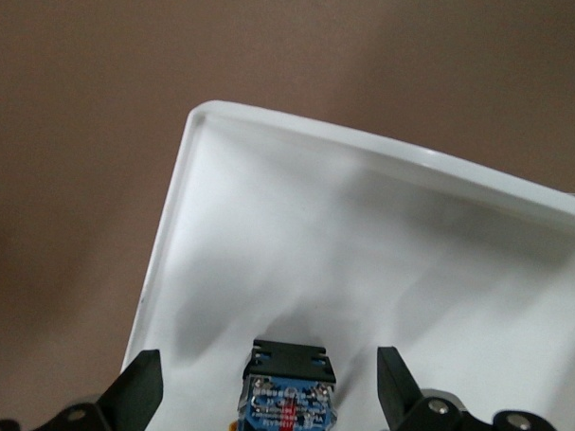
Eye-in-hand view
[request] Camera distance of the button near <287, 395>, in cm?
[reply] 15.1cm.
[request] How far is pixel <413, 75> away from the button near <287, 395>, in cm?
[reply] Roughly 31.6cm in a straight line.
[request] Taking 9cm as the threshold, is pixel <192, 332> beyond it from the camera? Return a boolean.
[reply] true
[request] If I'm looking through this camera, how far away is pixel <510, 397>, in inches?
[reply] I'd estimate 7.4in.
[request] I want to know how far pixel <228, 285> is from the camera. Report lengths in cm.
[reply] About 18.2cm.
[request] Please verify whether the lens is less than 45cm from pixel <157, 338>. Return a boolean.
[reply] true
